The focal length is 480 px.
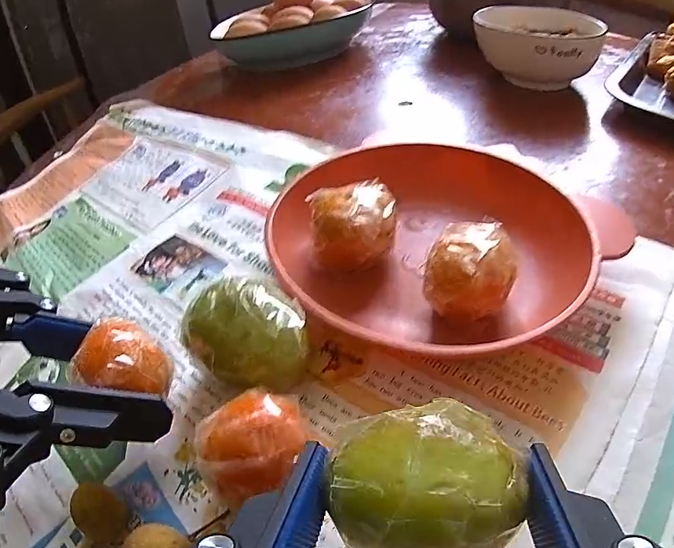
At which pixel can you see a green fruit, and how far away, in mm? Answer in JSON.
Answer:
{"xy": [428, 484], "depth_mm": 91}

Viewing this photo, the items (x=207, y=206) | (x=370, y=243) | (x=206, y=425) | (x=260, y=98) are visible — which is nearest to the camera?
(x=206, y=425)

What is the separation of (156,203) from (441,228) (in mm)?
199

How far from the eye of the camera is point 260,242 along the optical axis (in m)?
0.26

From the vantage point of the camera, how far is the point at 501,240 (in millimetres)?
180

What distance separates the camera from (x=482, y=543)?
8.9cm

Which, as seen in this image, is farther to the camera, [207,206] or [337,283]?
[207,206]

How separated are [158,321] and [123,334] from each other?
0.260ft

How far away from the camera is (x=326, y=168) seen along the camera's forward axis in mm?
258

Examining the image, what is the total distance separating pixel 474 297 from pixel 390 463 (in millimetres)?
92

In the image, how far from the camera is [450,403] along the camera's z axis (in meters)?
0.11

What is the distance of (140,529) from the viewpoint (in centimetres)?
13.6

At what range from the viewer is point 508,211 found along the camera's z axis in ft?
0.76

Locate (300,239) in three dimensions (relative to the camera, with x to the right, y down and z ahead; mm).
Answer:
(-18, -17, 235)

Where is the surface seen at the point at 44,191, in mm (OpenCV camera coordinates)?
(-285, -87, 400)

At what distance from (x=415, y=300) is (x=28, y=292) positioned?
0.568 feet

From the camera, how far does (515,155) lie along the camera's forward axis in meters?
0.29

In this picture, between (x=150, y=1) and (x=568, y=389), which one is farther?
(x=150, y=1)
